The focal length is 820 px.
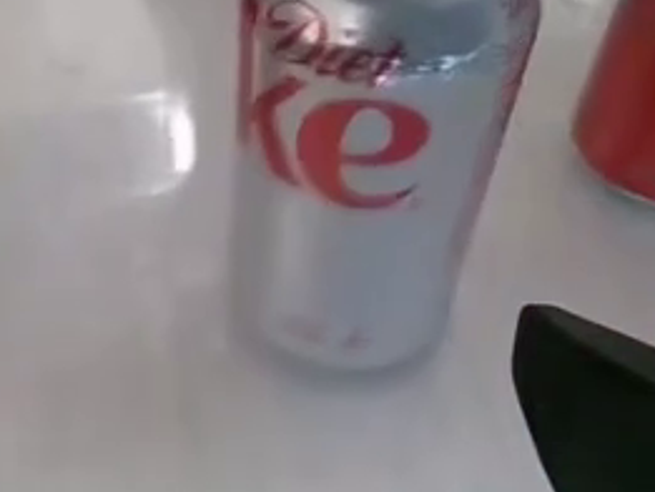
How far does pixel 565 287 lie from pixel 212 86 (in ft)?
0.510

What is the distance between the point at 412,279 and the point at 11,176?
15.6 cm

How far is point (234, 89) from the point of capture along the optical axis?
0.333 meters

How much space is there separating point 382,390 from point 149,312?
2.89 inches

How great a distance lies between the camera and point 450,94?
0.576 feet

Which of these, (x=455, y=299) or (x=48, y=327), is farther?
(x=455, y=299)

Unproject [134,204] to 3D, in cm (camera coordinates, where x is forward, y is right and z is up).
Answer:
(28.1, -6.8, 1.5)

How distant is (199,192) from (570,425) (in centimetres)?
20.4

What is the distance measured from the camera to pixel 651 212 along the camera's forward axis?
30.3 cm

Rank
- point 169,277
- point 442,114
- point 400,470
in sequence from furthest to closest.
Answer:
point 169,277 → point 400,470 → point 442,114

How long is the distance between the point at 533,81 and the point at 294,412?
191 mm

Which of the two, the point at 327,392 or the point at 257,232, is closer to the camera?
the point at 257,232

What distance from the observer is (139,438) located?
0.720ft

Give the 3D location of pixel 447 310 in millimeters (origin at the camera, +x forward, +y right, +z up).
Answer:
(248, 33, -18)

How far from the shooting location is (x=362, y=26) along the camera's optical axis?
16.6 centimetres

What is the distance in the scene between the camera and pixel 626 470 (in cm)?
9.4

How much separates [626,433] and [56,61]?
11.88 inches

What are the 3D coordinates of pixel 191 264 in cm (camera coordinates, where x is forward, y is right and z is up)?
(26.5, -4.5, -0.6)

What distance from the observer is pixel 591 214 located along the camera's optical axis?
300 mm

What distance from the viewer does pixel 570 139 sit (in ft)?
1.076

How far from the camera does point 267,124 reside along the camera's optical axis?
188mm

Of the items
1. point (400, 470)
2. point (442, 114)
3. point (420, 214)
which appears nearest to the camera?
point (442, 114)

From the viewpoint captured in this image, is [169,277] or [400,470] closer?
[400,470]
